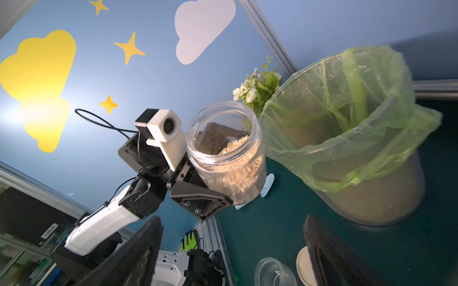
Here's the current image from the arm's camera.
1. Would turning the camera left swing it toward or away from the tall green-bagged bin at (371,186)?
Away from
2. Where would you grab the tall green-bagged bin at (371,186), its left or right side, to pull it in toward the middle of the image?
Left
